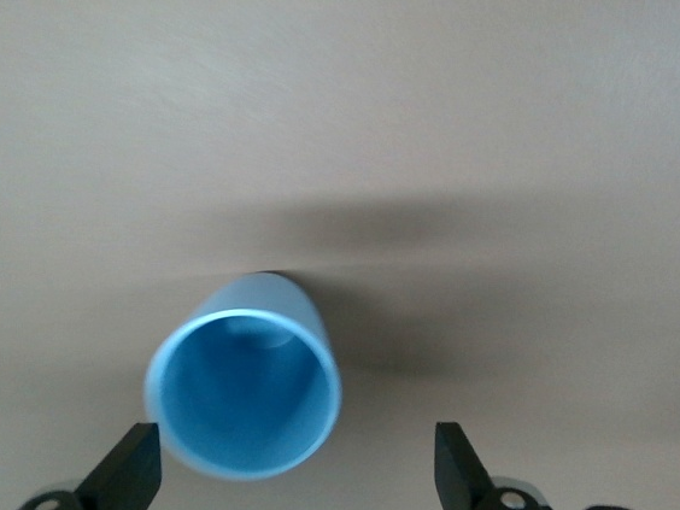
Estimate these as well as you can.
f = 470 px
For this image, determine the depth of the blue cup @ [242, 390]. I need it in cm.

Estimated at 25.1cm.

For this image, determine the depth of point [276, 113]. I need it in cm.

Estimated at 25.9cm.

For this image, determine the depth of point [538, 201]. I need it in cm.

Estimated at 28.4cm.

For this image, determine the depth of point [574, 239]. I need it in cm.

Estimated at 29.2cm.

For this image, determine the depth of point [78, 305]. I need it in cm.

Estimated at 27.7cm.

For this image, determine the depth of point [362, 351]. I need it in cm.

Estimated at 30.0cm.

